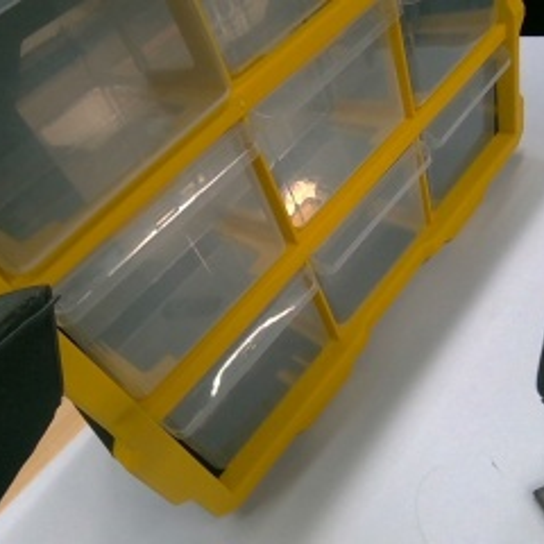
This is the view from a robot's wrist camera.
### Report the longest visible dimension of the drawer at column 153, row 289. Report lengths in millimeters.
I'd guess 110 millimeters.

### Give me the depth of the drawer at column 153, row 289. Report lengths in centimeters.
Somewhere near 21.7 centimeters.

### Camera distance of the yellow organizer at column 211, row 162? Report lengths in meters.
It's roughly 0.210 meters from the lens.

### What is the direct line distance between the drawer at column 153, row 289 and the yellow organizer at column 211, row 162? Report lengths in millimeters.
Around 61 millimeters.

